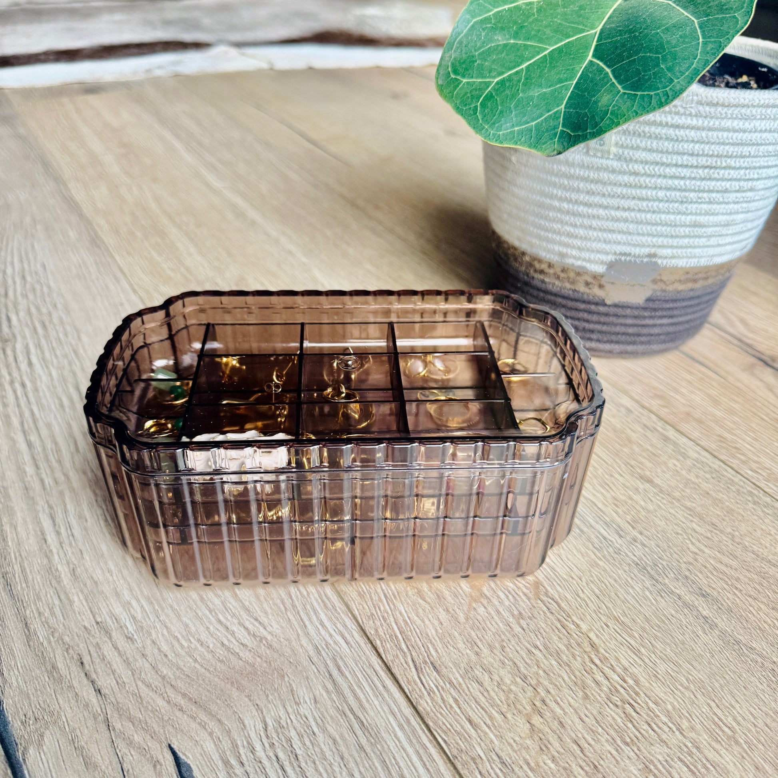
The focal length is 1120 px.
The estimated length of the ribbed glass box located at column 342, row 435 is 23.5 cm.
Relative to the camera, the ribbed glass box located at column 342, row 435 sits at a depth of 50.8 cm.
